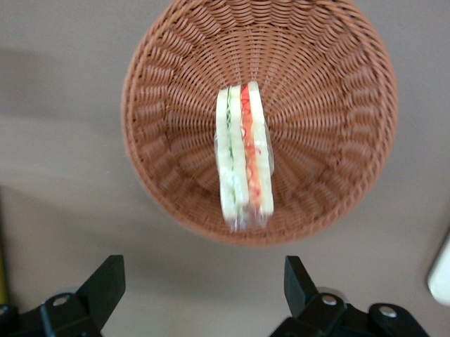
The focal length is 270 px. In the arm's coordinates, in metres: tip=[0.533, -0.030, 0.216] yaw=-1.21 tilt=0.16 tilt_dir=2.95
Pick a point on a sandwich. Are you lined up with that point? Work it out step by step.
Sandwich: at (242, 156)
Going straight down, the gripper lands at: (221, 198)
Gap right in the picture ≈ 0.019 m
Gap up in the picture ≈ 0.034 m
Picture right, in the arm's axes = (cos(yaw), sin(yaw)) = (cos(-1.21), sin(-1.21)) = (0.353, -0.936)
Picture up, in the arm's axes = (-sin(yaw), cos(yaw)) = (0.936, 0.353)
Move = gap right × picture right + gap up × picture up = 0.019 × (0.353, -0.936) + 0.034 × (0.936, 0.353) = (0.039, -0.006) m
Goal = tip + move = (0.533, -0.030) + (0.039, -0.006) = (0.572, -0.036) m
Distance to move = √(0.039² + (-0.006)²) = 0.039 m
Lined up (within 0.02 m)? 0.039 ≥ 0.02, so no
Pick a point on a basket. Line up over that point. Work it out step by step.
Basket: at (330, 105)
Going straight down, the gripper lands at: (221, 198)
Gap right in the picture ≈ 0.120 m
Gap up in the picture ≈ 0.077 m
Picture right, in the arm's axes = (cos(yaw), sin(yaw)) = (cos(-1.21), sin(-1.21)) = (0.353, -0.936)
Picture up, in the arm's axes = (-sin(yaw), cos(yaw)) = (0.936, 0.353)
Move = gap right × picture right + gap up × picture up = 0.120 × (0.353, -0.936) + 0.077 × (0.936, 0.353) = (0.114, -0.085) m
Goal = tip + move = (0.533, -0.030) + (0.114, -0.085) = (0.647, -0.115) m
Distance to move = √(0.114² + (-0.085)²) = 0.142 m
Already lined up (within 0.02 m)? 0.142 ≥ 0.02, so no
